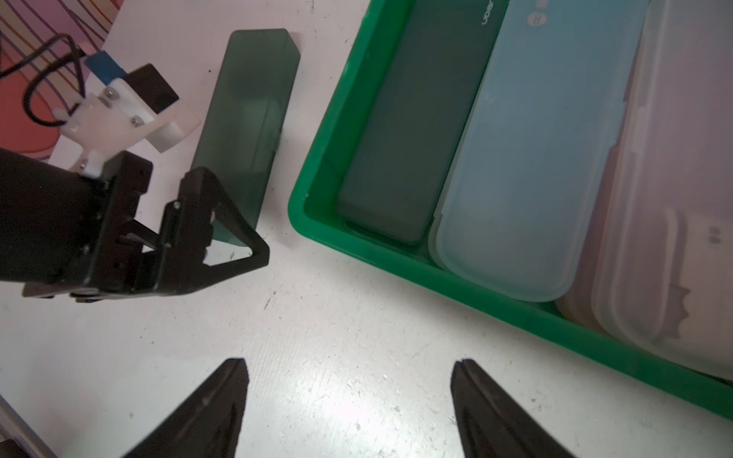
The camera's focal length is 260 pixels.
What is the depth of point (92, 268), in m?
0.12
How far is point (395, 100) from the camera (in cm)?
19.8
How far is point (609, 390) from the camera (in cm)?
16.0
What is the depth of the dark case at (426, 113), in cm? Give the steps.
True span ≈ 7.0 cm
Edge pixels: (375, 97), (464, 126)
Span in the image = √((464 − 375)² + (126 − 97)²) = 94 px
Distance from the camera = focal length × true span / span in the image = 260 × 7.0 / 94 = 19.4 cm
